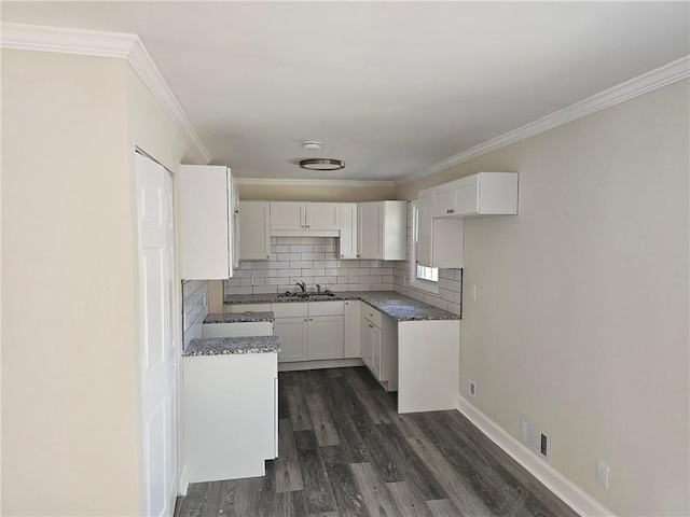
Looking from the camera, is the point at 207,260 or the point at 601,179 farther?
the point at 207,260

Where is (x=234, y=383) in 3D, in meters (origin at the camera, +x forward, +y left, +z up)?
(2.87, 0.73, -0.83)

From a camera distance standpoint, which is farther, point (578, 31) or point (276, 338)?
point (276, 338)

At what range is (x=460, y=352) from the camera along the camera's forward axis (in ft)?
13.2

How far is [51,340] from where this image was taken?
1.62 m

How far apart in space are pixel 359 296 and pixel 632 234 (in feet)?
11.3

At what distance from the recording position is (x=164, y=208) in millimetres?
2242

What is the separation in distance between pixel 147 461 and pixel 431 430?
2420 mm

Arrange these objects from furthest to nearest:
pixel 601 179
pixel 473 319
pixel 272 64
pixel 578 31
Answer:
pixel 473 319
pixel 601 179
pixel 272 64
pixel 578 31

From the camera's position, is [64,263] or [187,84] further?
[187,84]

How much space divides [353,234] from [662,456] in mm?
3912

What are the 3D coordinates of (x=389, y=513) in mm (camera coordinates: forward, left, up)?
(2535, -260, -1482)

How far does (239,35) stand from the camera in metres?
1.57

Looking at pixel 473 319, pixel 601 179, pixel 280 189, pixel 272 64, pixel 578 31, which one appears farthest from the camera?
pixel 280 189

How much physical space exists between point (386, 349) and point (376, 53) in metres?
3.34

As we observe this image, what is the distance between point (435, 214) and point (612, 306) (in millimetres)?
1809

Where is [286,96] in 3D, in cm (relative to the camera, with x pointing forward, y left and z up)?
(227, 31, 85)

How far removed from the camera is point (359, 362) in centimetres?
549

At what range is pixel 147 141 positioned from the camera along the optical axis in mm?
1949

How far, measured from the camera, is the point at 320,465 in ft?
10.1

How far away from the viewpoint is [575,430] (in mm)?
2551

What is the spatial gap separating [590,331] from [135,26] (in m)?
2.59

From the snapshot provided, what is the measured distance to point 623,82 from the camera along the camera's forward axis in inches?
82.0
